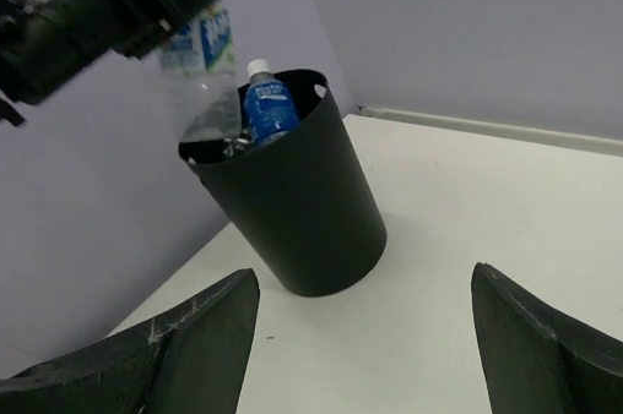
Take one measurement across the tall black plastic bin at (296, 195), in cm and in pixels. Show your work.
Real span ≈ 16.6 cm
Edges: (241, 233), (353, 151)
Span in the image = √((353 − 241)² + (233 − 151)²) = 139 px
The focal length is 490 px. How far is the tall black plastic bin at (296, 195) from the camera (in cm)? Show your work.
Depth = focal length × real span / span in the image = 490 × 16.6 / 139 = 58.5 cm
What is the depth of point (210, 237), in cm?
88.7
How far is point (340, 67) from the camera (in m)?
1.006
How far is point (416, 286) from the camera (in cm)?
61.9
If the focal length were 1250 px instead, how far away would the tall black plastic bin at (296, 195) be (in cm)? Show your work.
Depth = focal length × real span / span in the image = 1250 × 16.6 / 139 = 149.3 cm
